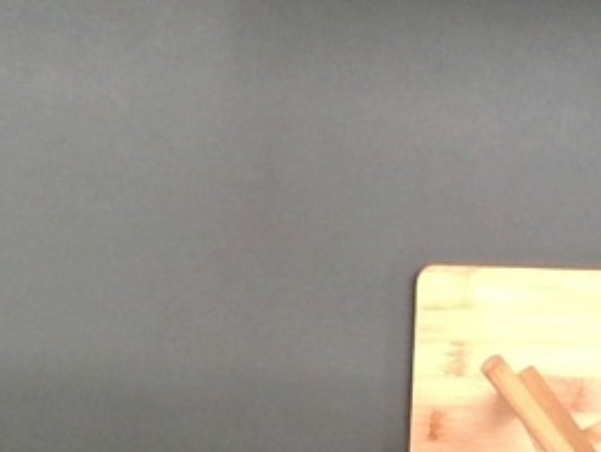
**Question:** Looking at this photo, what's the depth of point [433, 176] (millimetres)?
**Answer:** It's 565 millimetres away.

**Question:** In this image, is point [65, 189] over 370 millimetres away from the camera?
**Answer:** yes

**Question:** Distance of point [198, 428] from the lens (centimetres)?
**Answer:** It's roughly 58.8 centimetres from the lens.

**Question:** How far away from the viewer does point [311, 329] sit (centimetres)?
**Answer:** The depth is 57.8 centimetres.

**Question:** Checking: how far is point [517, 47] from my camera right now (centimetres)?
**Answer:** Maybe 55.6 centimetres.

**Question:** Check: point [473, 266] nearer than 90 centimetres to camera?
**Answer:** yes

